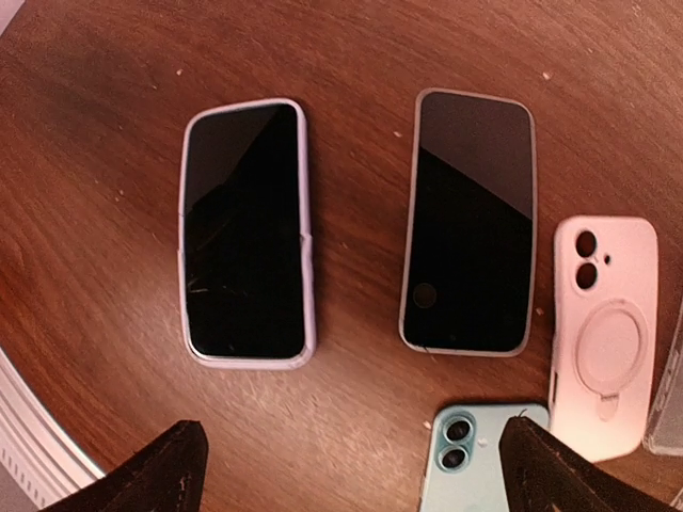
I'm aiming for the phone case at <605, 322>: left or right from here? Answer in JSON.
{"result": "right"}
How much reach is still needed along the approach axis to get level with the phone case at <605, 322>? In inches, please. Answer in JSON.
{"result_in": 3.1}
